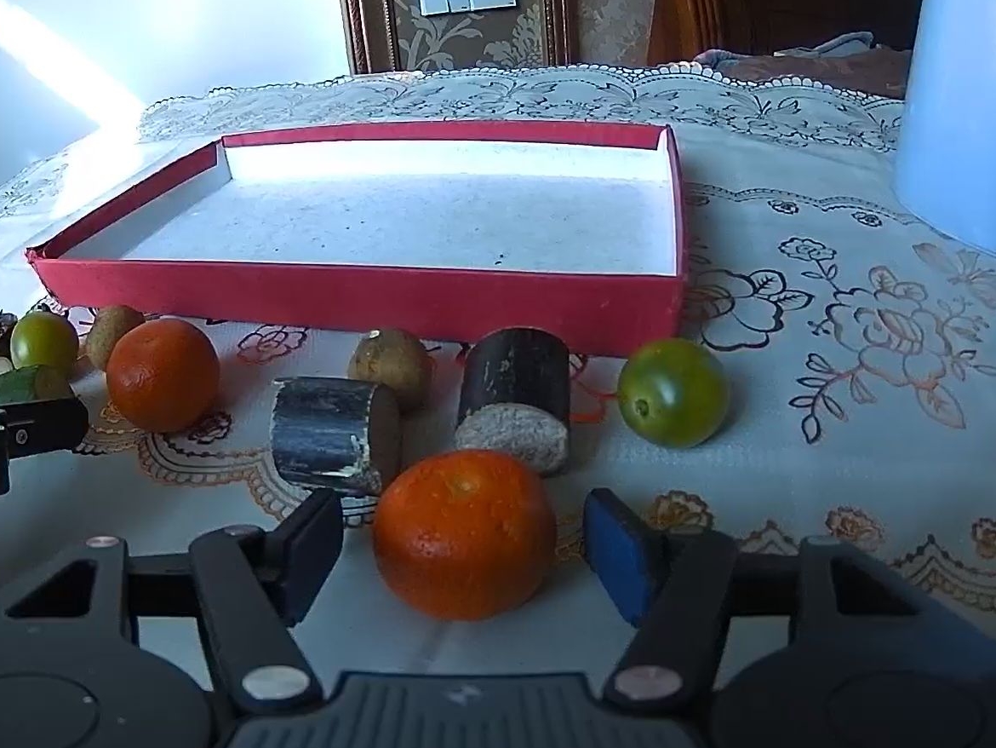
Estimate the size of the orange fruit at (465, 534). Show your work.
Real size ≈ 4.4 cm
Edge pixels: (378, 568), (549, 503)
Apparent size = √((549 − 378)² + (568 − 503)²) = 183 px
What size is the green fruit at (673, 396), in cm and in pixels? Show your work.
Real size ≈ 3.3 cm
Edge pixels: (673, 338), (673, 447)
Apparent size = 447 − 338 = 109 px
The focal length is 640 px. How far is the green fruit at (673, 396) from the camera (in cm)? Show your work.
Distance = focal length × real size ÷ apparent size = 640 × 3.3 ÷ 109 = 19.4 cm
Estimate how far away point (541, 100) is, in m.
0.564
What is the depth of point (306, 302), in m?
0.254
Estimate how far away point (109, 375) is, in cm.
21.2
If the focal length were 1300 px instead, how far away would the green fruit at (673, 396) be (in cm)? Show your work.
Distance = focal length × real size ÷ apparent size = 1300 × 3.3 ÷ 109 = 39.4 cm
